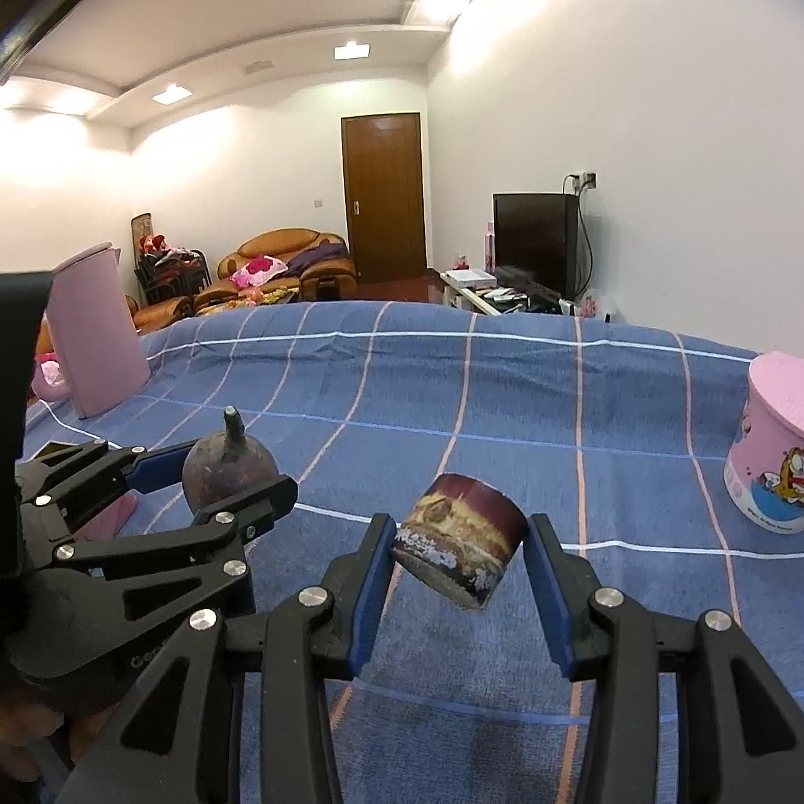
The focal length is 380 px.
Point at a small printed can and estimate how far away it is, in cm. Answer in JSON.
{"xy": [461, 534], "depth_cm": 9.8}
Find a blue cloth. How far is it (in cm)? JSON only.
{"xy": [568, 414], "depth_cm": 27.7}
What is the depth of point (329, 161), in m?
3.24
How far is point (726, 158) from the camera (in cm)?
62.5
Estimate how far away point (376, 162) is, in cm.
341.4
